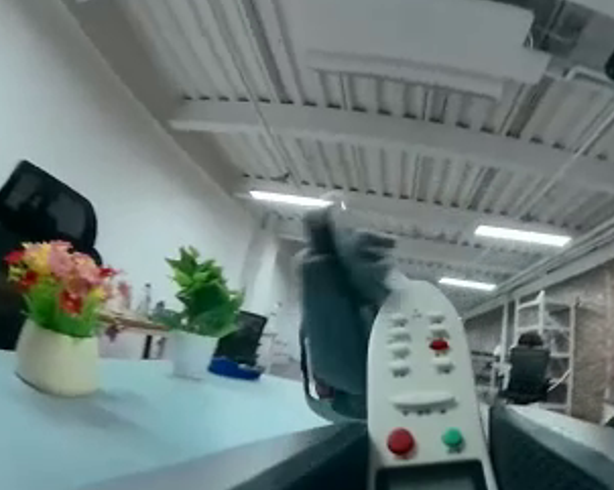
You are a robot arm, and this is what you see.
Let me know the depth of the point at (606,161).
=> approximately 7.5 feet
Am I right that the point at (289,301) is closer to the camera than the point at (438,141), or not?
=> no
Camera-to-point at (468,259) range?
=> approximately 17.6 feet
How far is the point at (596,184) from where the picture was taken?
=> approximately 7.5 feet
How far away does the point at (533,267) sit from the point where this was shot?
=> approximately 15.6 feet
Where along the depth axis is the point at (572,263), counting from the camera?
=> approximately 13.8 feet
